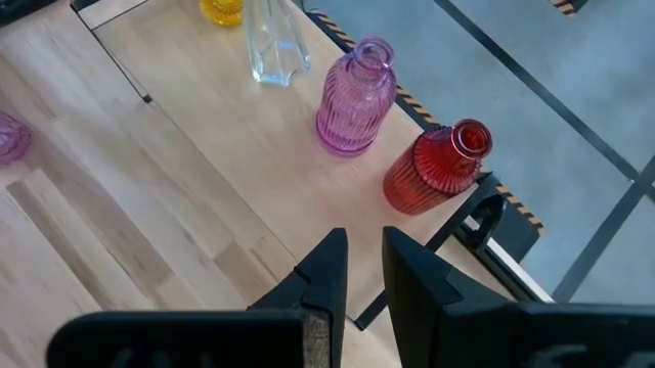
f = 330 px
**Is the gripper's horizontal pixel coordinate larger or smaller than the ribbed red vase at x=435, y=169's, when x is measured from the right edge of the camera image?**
Larger.

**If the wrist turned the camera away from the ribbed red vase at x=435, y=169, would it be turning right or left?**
Left.

